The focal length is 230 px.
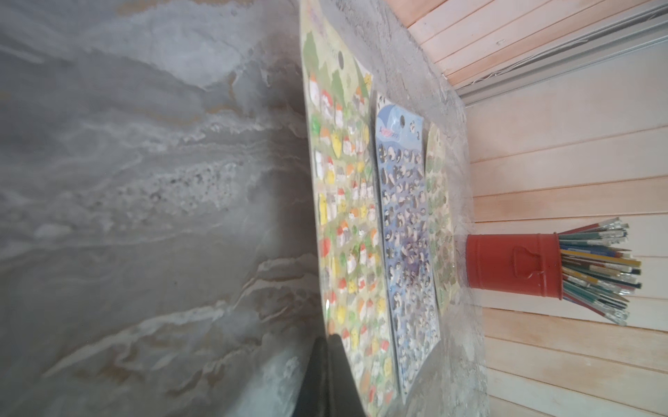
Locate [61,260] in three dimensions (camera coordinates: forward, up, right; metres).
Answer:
(0.055, -0.011, -0.063)

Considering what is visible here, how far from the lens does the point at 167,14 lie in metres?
0.075

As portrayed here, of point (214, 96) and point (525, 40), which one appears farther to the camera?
point (525, 40)

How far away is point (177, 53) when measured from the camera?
76mm

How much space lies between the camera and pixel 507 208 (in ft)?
1.577

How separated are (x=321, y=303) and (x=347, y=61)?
13.0 cm

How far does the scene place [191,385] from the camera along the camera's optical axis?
0.241 feet

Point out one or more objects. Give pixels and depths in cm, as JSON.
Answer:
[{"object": "red cup", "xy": [506, 263], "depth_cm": 35.1}, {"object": "yellow-green sheet", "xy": [343, 216], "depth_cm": 13.0}]

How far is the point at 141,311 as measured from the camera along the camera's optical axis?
0.214 ft

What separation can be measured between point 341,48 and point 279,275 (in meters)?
0.122

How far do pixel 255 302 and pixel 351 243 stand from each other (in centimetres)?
6.3

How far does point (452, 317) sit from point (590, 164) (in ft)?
1.221

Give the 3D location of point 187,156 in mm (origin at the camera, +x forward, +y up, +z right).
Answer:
(76, 17, -46)

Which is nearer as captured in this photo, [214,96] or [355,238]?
[214,96]

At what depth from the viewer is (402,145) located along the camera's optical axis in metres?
0.196

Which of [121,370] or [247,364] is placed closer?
[121,370]

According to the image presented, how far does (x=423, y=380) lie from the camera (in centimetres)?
21.4

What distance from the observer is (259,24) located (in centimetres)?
10.0
